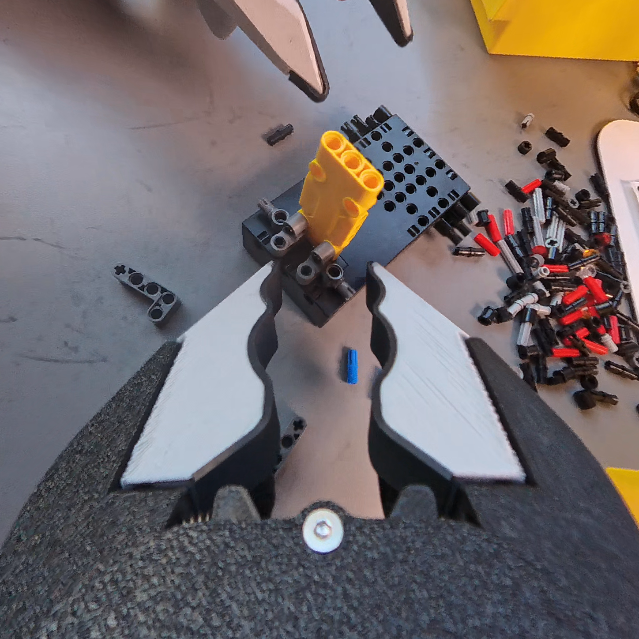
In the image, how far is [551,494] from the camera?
0.200ft

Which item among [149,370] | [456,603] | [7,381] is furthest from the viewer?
[7,381]

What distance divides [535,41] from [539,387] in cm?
23.0

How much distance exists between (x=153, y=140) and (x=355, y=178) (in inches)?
5.33

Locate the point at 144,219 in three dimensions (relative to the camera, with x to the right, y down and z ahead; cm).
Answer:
(-8.4, -5.0, 17.2)

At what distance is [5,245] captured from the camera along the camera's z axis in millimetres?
159

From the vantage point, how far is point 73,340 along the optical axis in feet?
0.510

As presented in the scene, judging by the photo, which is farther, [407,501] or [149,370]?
[149,370]

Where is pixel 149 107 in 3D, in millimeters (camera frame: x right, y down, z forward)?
(-90, -114, 185)

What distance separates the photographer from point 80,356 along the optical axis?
155mm

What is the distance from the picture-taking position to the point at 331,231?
0.129 metres

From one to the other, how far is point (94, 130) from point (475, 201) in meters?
0.197

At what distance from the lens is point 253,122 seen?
19.4 cm

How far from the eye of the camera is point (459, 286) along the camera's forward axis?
19.2 centimetres

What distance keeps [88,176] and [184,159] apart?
1.79 inches

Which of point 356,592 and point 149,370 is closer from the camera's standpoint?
point 356,592

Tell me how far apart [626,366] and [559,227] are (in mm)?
87

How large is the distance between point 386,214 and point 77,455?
0.477 ft

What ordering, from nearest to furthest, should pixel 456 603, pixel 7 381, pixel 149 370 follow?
pixel 456 603 → pixel 149 370 → pixel 7 381

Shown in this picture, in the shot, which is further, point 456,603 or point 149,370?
point 149,370

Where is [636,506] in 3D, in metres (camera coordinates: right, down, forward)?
(0.122, 0.071, 0.138)

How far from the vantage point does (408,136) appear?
0.588ft

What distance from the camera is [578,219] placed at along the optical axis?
212mm
